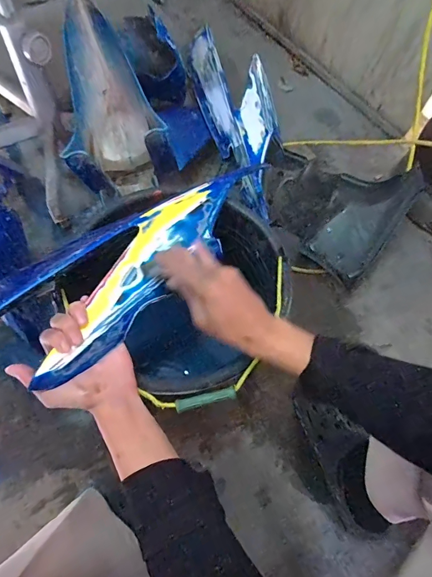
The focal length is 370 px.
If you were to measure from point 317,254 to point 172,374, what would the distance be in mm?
466

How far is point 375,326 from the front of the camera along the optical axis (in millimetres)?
803

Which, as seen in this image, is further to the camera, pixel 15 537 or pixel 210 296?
pixel 15 537

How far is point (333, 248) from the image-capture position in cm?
80.9

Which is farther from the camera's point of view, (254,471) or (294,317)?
(294,317)

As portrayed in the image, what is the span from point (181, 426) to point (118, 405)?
30.5 cm

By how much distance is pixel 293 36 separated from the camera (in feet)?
4.062

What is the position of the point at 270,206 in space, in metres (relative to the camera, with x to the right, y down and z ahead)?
(0.126, -0.188, 0.872)

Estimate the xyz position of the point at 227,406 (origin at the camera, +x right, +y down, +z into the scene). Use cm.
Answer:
(2.2, 22.7, 70.4)

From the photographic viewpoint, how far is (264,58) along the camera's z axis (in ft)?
4.013

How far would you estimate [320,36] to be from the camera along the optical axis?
1.174m

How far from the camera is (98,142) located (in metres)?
0.855

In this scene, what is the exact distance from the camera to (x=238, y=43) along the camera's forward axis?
1.285 metres

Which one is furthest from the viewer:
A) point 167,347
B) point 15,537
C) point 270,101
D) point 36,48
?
point 270,101

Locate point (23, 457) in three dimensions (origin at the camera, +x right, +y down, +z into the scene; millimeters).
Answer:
(-348, 304, 655)

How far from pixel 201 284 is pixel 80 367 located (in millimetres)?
167

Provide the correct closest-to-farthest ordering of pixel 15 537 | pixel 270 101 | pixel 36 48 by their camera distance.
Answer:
pixel 15 537
pixel 36 48
pixel 270 101

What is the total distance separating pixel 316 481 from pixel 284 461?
0.063 metres

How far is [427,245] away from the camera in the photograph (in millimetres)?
882

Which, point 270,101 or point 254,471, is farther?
point 270,101

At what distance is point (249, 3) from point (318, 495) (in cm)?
152.0

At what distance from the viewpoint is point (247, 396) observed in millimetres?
710

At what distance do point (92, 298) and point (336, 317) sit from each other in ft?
1.828
